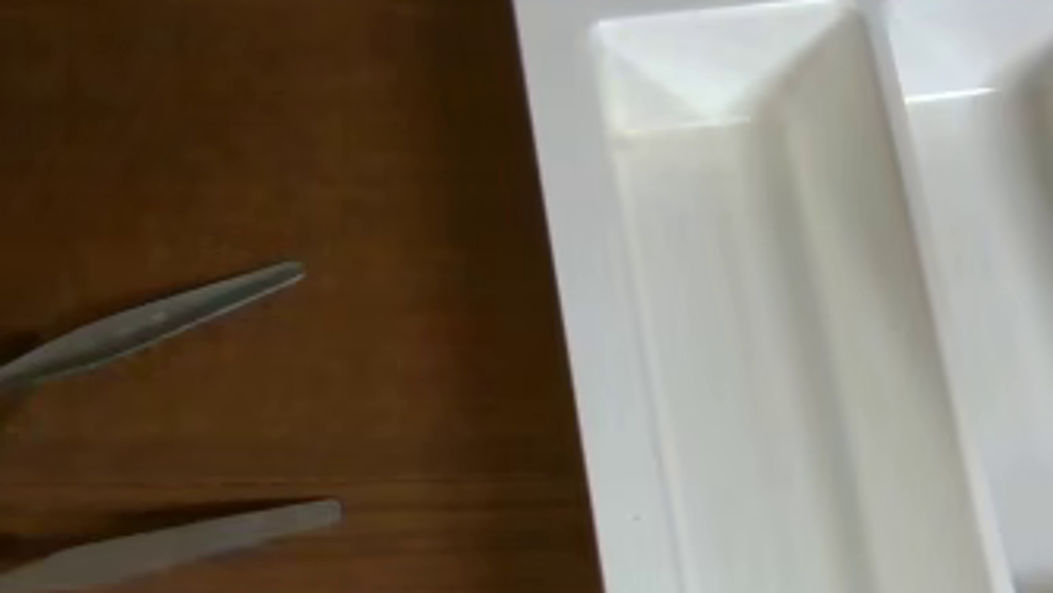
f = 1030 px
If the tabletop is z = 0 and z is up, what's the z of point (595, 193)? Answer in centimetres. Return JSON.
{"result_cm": 4.8}
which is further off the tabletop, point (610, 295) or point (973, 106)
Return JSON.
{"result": "point (610, 295)"}
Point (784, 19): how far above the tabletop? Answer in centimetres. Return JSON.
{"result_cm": 4.4}
